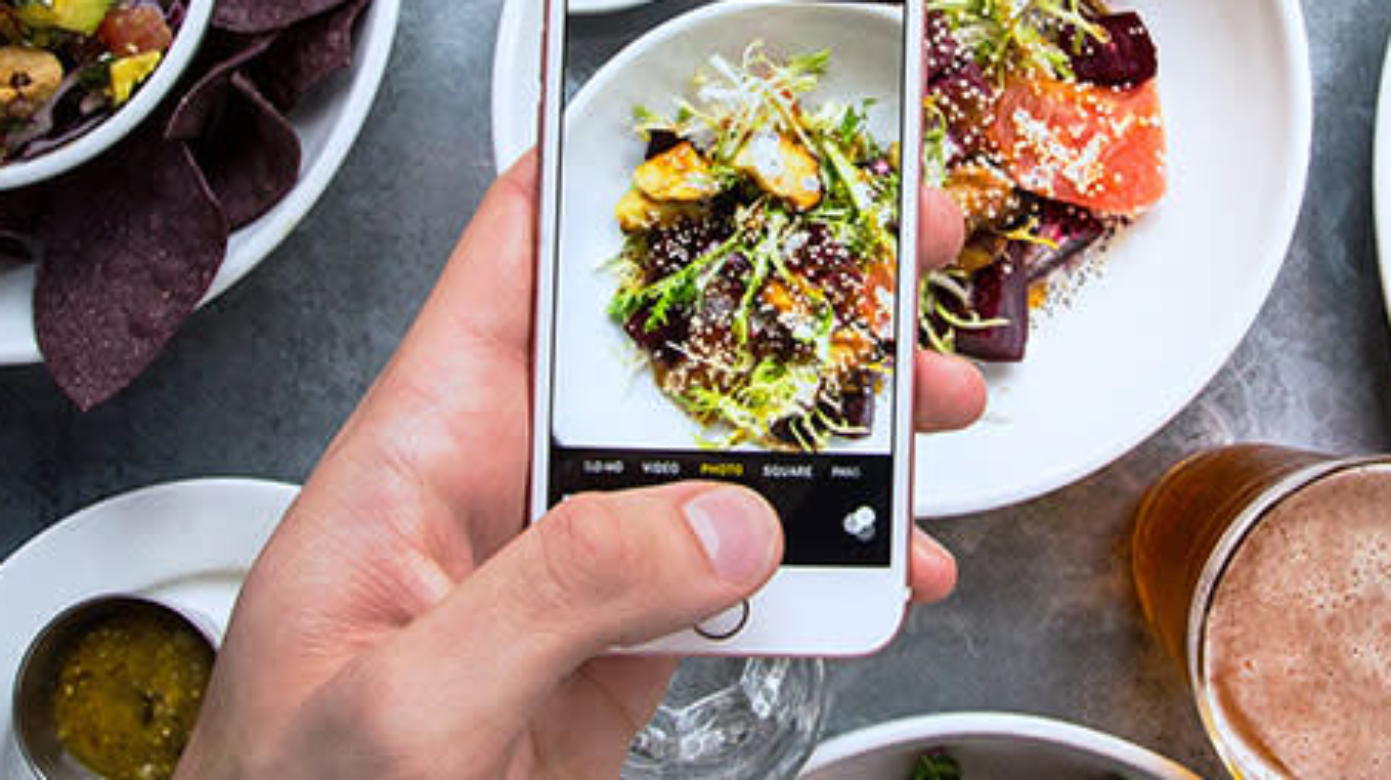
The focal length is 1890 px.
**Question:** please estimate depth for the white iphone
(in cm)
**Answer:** Approx. 36.4 cm.

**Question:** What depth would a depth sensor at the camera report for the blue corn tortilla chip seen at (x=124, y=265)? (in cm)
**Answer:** Approx. 38.5 cm.

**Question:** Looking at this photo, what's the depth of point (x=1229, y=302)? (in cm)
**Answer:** Approx. 40.7 cm.

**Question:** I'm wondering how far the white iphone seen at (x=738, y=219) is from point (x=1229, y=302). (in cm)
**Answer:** Approx. 11.4 cm.

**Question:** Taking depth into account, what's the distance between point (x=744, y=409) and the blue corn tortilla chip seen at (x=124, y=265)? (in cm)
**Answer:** Approx. 13.9 cm.

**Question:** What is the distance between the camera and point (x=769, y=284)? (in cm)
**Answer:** Approx. 35.7 cm.

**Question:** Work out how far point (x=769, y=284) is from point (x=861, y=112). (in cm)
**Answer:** Approx. 3.7 cm.

